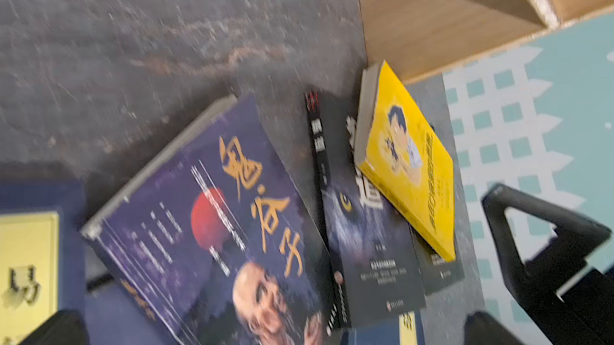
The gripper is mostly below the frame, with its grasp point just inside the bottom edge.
Input: Side offset from my fingertips to the yellow book at x=402, y=159 in mm? No need to be exact. Digits only. Count right as positive.
Output: +162
Input: Side offset from my fingertips to the cover at x=379, y=287 in mm? No need to be exact. Digits only. Count right as positive.
Output: +109
Input: Moving forward 390mm along where it's aimed, does the hand stay short of the cover at x=379, y=287? Reply YES or NO.
Output: NO
